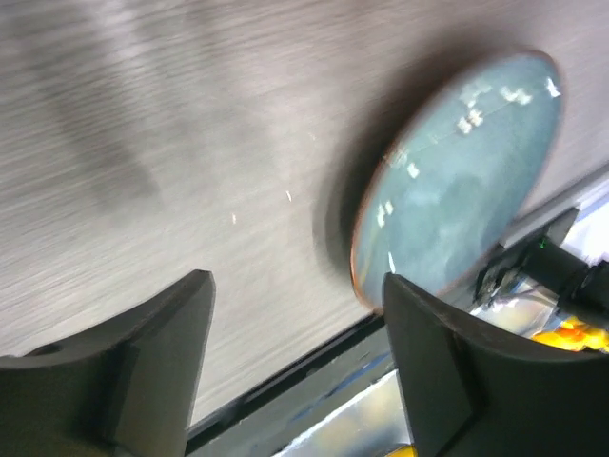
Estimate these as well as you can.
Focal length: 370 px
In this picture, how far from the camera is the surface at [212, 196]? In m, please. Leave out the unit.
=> 0.198
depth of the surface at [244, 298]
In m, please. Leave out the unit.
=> 0.255
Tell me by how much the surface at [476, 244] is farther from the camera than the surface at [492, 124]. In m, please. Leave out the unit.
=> 0.069
